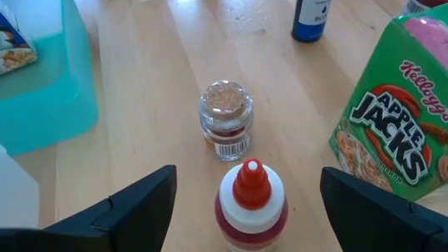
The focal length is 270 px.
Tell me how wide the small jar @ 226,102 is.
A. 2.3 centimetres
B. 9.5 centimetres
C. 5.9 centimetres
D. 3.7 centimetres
D

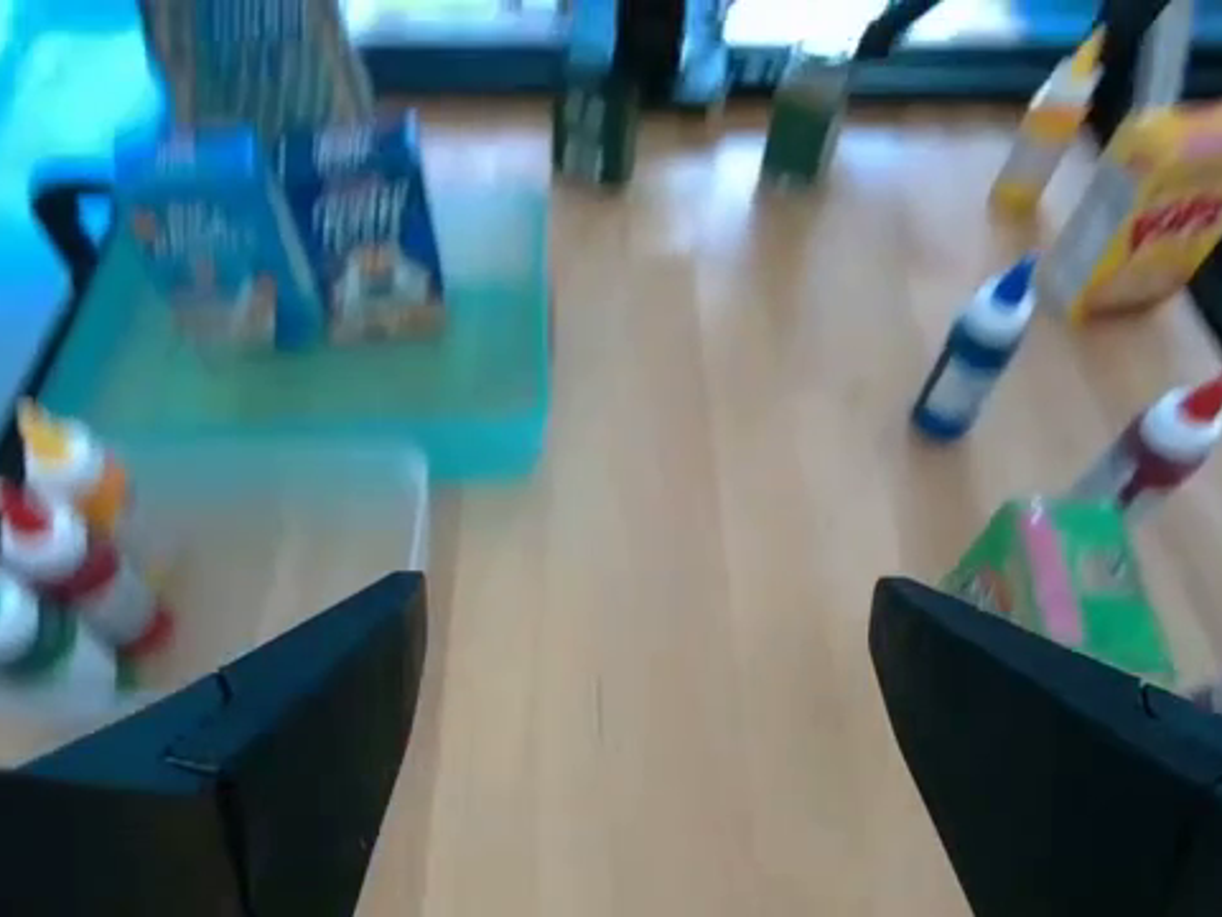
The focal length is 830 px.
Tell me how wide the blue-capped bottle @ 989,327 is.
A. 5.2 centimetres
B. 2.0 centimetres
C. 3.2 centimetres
C

